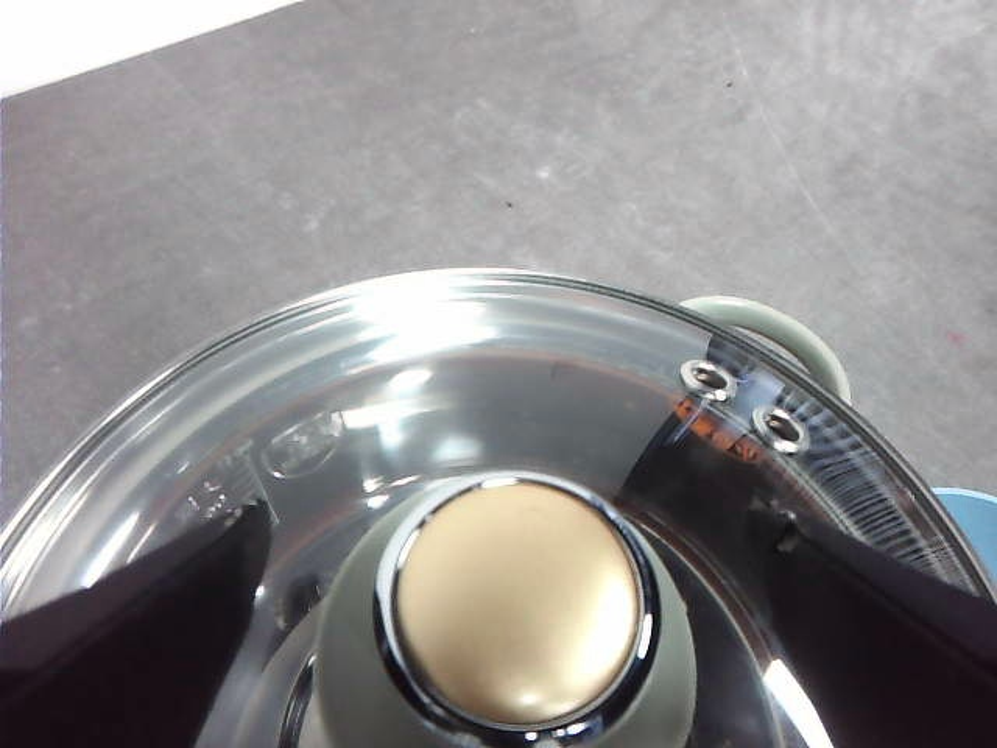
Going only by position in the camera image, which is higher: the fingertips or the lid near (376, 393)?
the lid near (376, 393)
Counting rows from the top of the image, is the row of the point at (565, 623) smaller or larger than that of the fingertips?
larger
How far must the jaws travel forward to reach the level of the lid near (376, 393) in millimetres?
85
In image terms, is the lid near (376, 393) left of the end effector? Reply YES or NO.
YES
